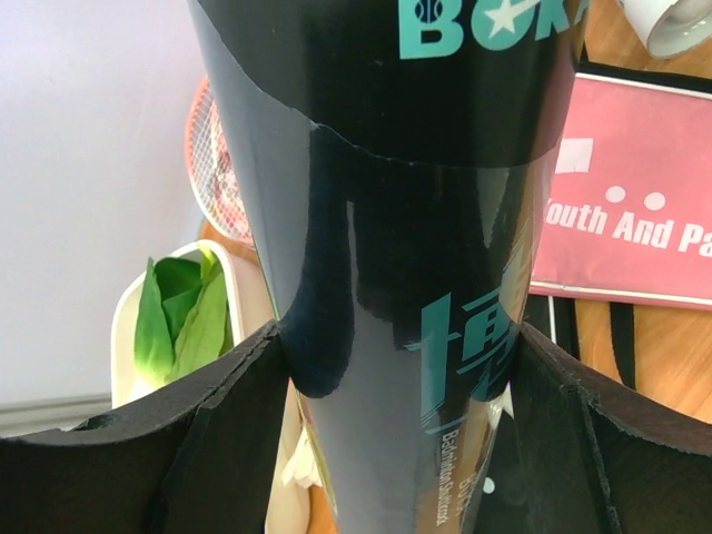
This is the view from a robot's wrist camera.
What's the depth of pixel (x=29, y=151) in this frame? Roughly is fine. Roughly 0.55 m.
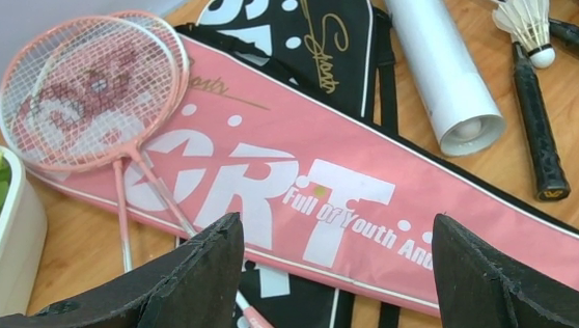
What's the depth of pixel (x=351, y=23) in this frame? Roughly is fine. Roughly 0.56 m.
